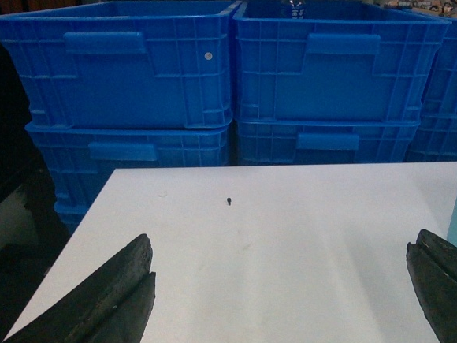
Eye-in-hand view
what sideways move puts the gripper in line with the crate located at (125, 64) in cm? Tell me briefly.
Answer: About 18.7 centimetres left.
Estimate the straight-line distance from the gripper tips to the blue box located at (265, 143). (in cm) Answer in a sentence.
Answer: I estimate 44.9 centimetres.
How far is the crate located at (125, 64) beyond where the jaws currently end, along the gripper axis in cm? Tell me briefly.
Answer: Close to 37.3 centimetres.
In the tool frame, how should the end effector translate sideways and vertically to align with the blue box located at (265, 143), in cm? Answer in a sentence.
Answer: Move the gripper 0.8 centimetres right and 17.1 centimetres down.
